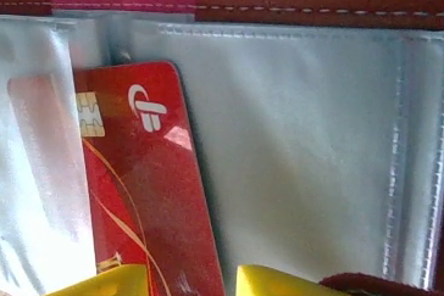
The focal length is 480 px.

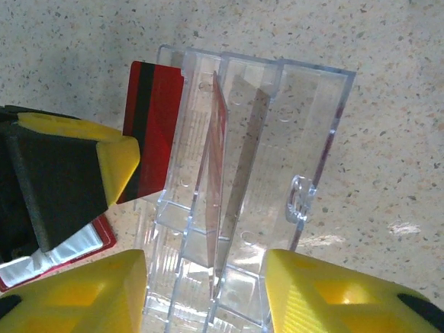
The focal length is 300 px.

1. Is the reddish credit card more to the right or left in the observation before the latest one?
left
